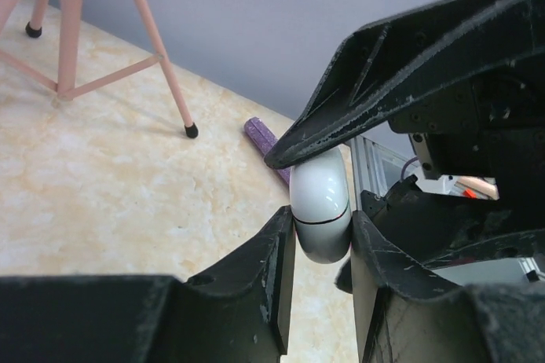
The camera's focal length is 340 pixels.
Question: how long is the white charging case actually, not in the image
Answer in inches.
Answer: 1.6 in end to end.

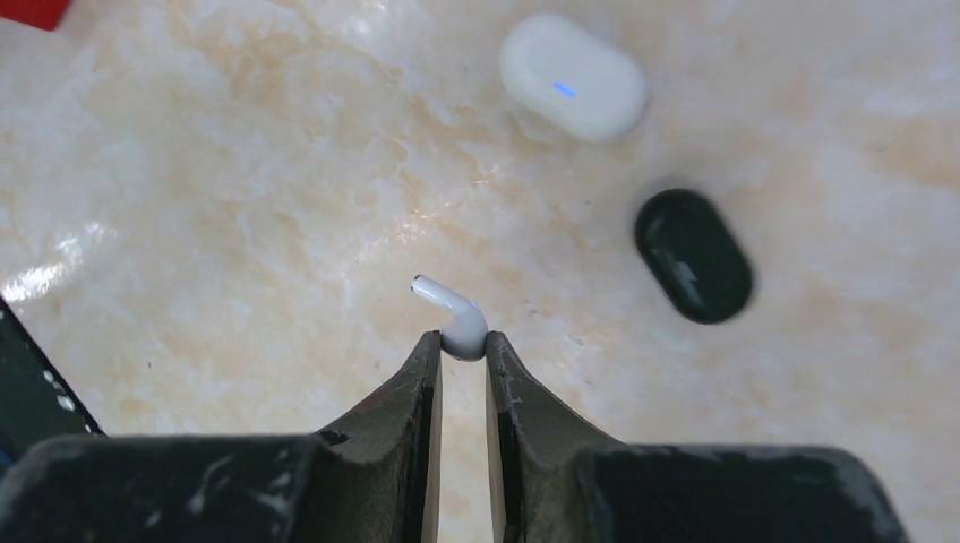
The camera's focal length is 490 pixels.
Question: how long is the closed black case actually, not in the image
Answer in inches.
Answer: 2.6 in end to end.

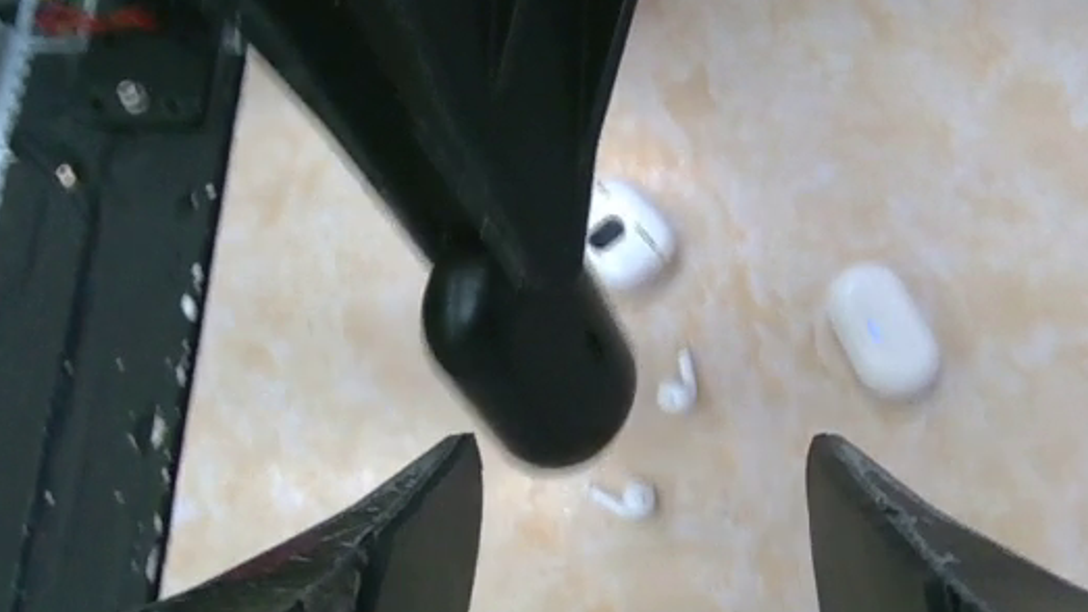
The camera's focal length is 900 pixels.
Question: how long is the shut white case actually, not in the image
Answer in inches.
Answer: 2.6 in end to end.

